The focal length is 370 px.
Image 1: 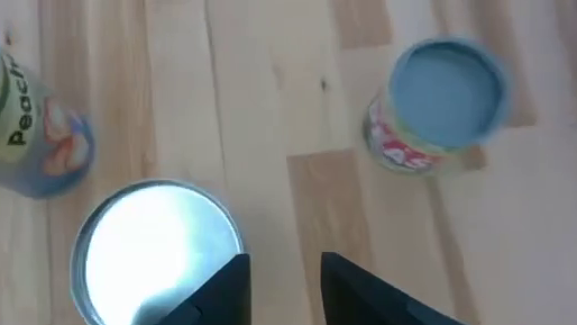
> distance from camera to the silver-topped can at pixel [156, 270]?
14.1 centimetres
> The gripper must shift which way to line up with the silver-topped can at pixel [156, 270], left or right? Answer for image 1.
left
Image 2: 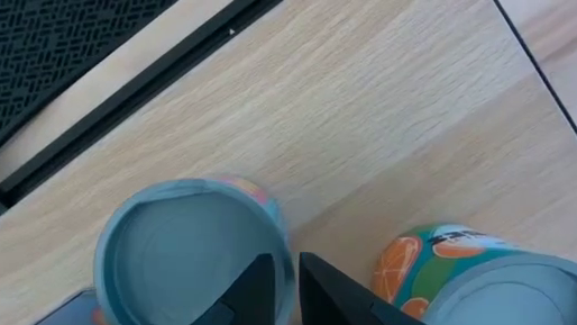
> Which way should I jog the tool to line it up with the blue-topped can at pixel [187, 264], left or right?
left
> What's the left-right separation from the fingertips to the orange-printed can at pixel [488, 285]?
right by 6.4 centimetres
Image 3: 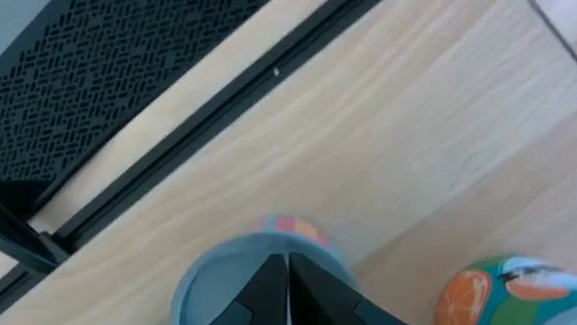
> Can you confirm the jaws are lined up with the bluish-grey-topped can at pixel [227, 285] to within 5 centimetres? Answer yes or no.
yes
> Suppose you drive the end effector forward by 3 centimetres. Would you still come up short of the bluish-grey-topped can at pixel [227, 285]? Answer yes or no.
no
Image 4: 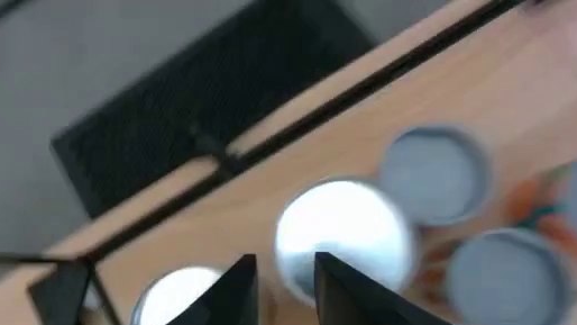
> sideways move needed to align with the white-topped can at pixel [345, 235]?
right by 3.6 centimetres
